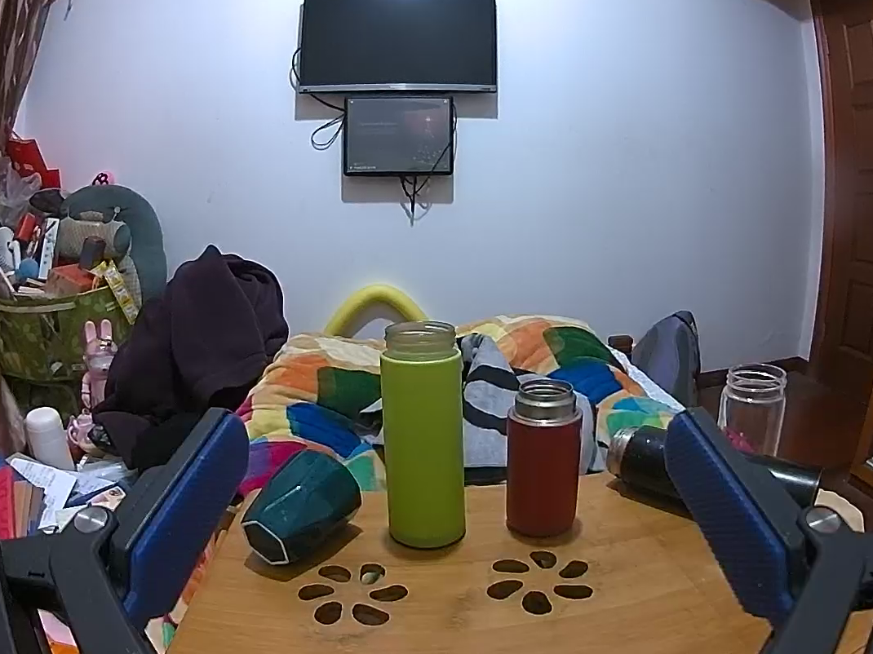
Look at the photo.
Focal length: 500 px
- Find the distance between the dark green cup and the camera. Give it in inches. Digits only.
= 13.6
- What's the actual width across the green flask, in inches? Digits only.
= 2.3
